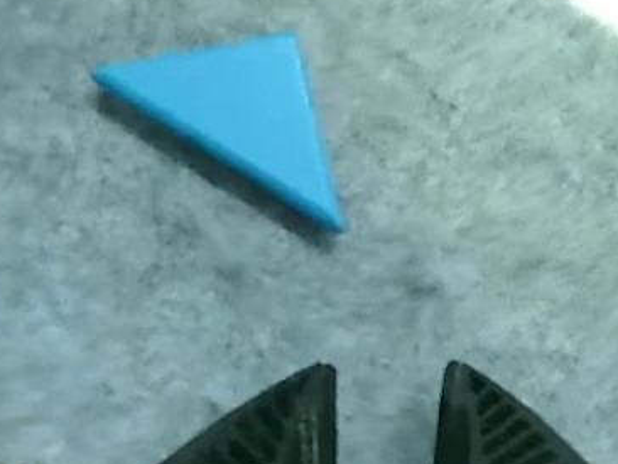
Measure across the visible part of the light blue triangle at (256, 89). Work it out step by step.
Real size ≈ 2.4 cm
Endpoints: (215, 156), (291, 34)
Size in the image = √((291 − 215)² + (156 − 34)²) = 144 px
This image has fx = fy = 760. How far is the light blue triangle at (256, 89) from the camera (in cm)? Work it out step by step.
Depth = focal length × real size / size in the image = 760 × 2.4 / 144 = 12.7 cm
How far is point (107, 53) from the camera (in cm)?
12.9
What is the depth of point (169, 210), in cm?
12.7
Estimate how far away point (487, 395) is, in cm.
11.4
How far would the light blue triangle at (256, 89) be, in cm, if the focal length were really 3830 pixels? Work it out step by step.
Depth = focal length × real size / size in the image = 3830 × 2.4 / 144 = 63.8 cm
